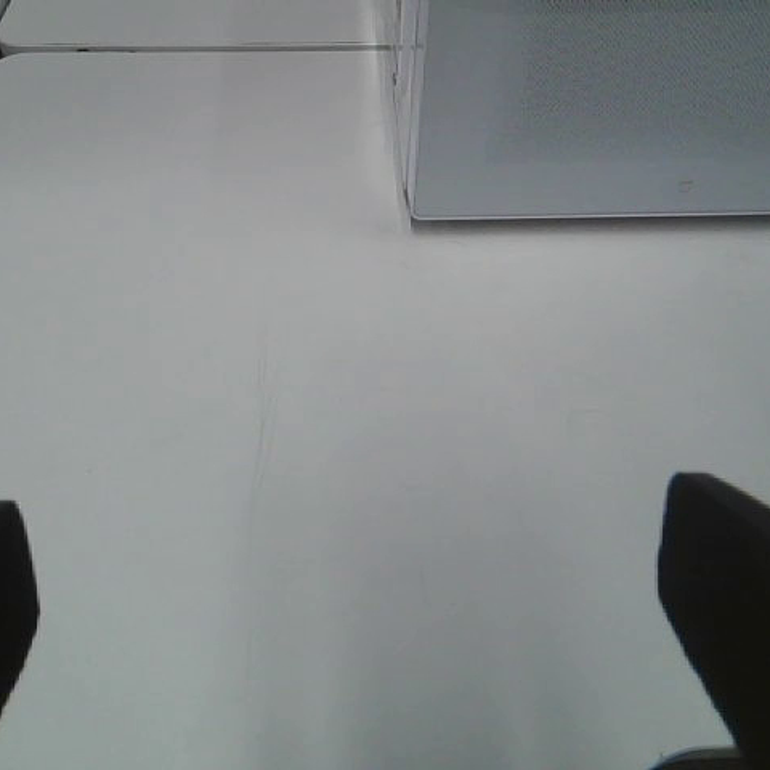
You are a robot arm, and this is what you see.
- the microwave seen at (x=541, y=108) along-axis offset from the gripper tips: 40.5 centimetres
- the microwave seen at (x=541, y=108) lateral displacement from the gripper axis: 12.2 centimetres to the right
